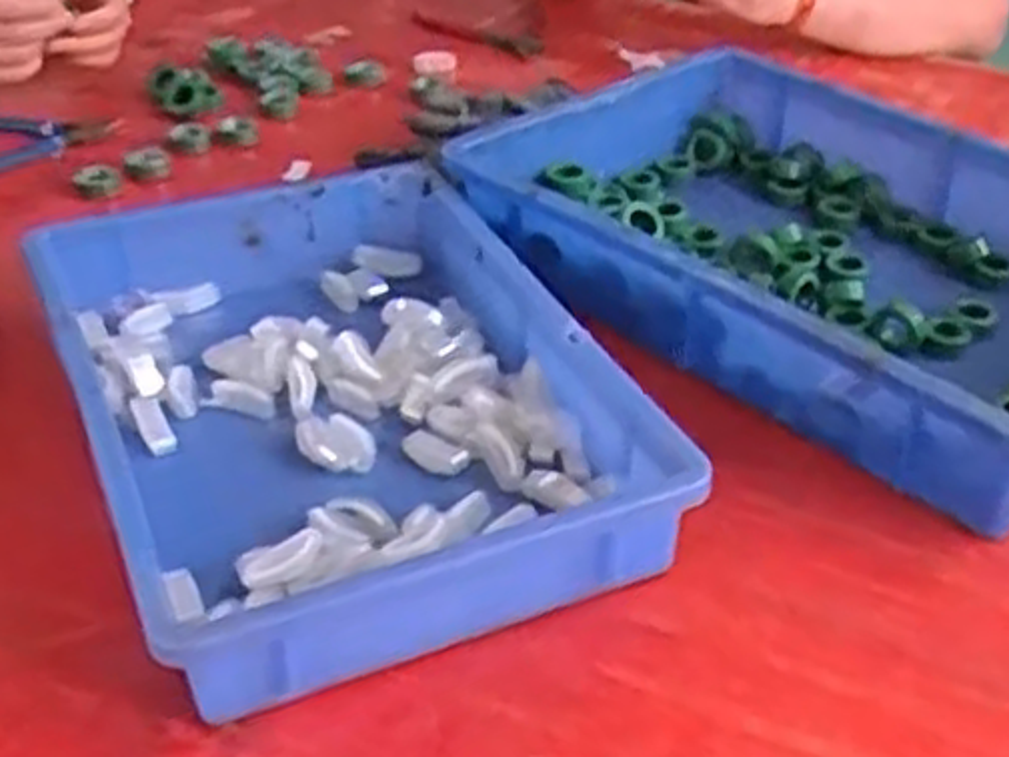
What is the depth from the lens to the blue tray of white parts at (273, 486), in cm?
67.1
